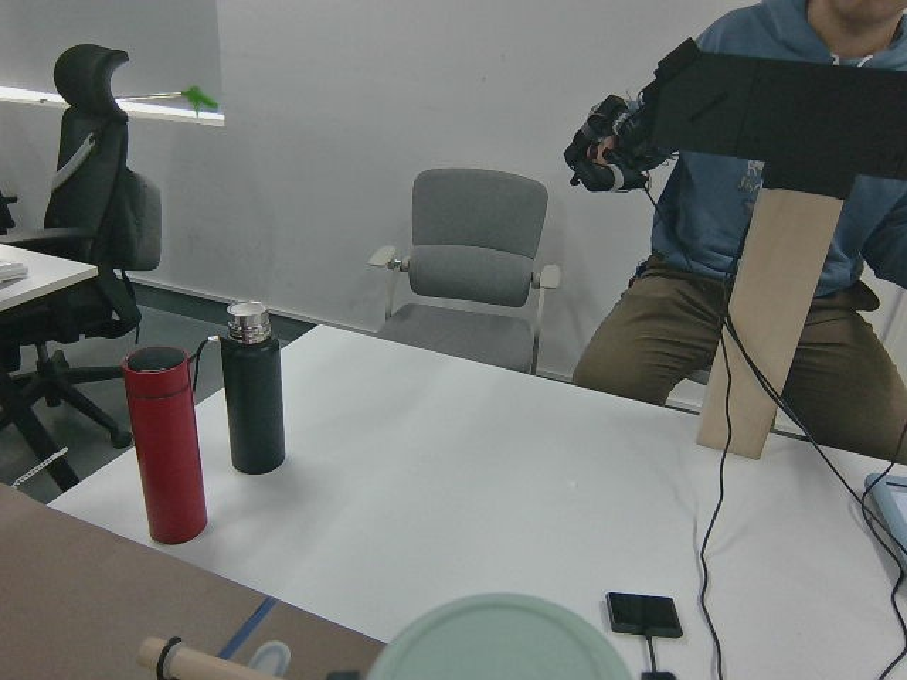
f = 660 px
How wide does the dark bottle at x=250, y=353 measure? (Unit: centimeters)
6.7cm
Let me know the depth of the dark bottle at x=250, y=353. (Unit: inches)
31.5in
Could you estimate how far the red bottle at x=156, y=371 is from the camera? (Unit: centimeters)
65.7cm
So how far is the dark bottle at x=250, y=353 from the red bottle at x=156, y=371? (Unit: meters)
0.152m
